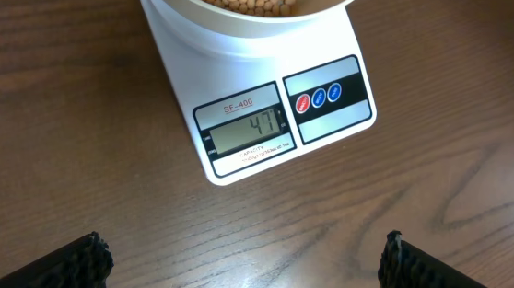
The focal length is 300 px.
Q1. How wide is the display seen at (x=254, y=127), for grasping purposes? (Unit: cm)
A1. The display seen at (x=254, y=127): about 1.9 cm.

